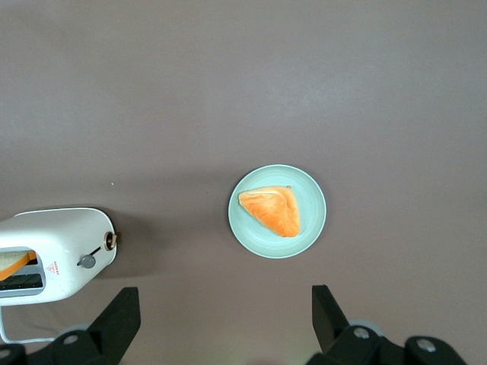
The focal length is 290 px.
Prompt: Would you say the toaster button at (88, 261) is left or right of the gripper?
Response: left

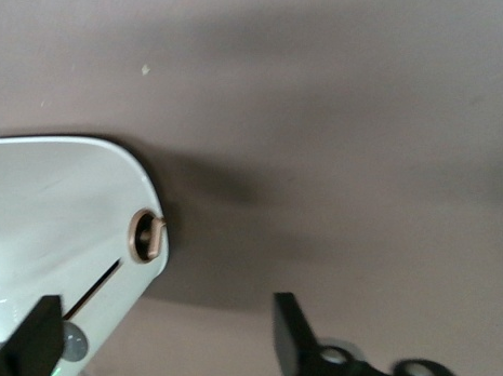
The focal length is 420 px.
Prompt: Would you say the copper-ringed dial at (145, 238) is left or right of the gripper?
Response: left

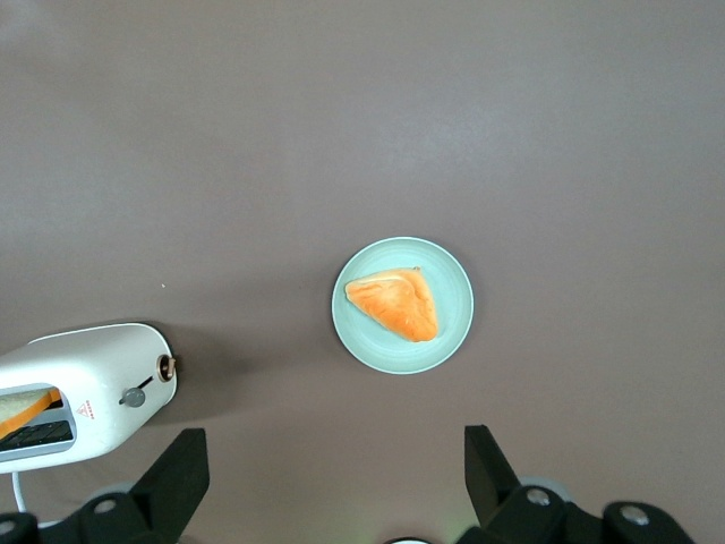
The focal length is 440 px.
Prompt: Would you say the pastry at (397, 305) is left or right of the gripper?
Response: right

